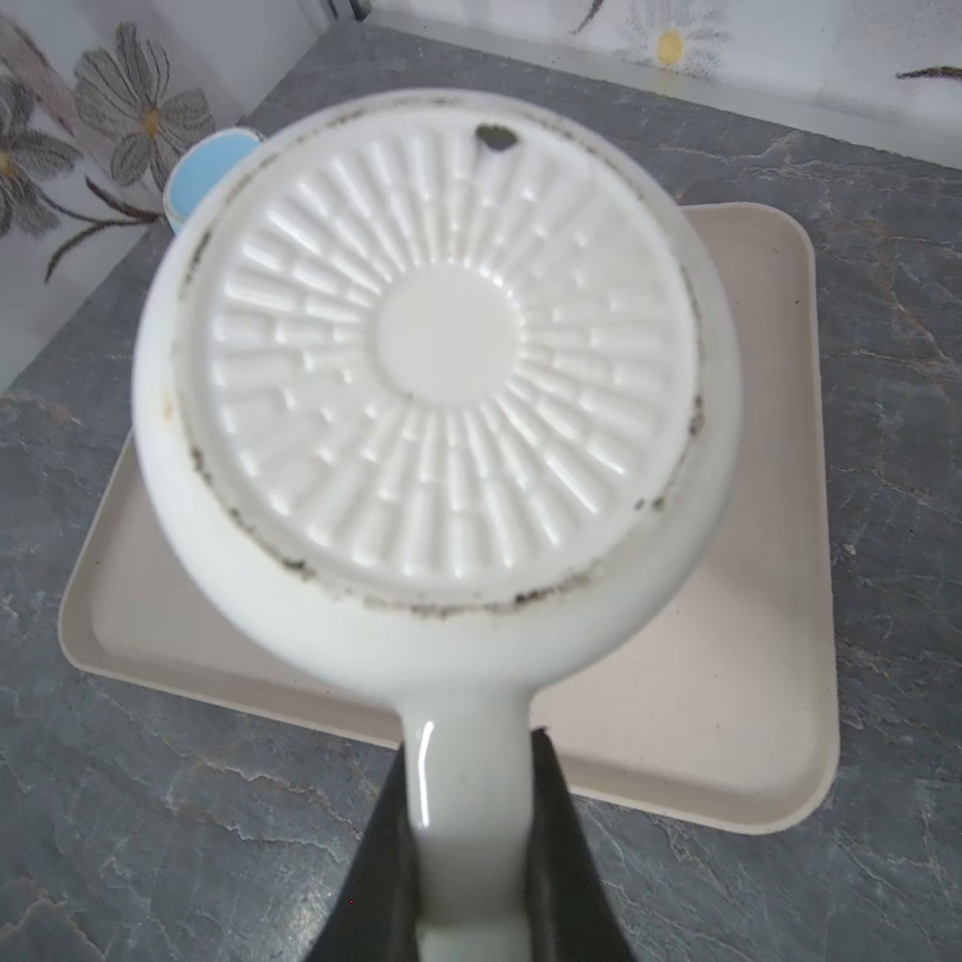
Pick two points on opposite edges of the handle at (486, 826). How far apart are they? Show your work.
Actual size ≈ 1.5 cm
Edges: (412, 828), (531, 826)
Size in pixels = √((531 - 412)² + (828 - 826)²) = 119 px
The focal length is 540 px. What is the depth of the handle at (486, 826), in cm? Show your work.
Distance from the camera = focal length × actual size / size in pixels = 540 × 1.5 / 119 = 6.8 cm
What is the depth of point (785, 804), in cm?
19.5
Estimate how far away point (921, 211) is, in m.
0.272
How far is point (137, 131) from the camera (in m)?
0.439
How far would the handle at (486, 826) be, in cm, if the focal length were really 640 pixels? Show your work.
Distance from the camera = focal length × actual size / size in pixels = 640 × 1.5 / 119 = 8.1 cm
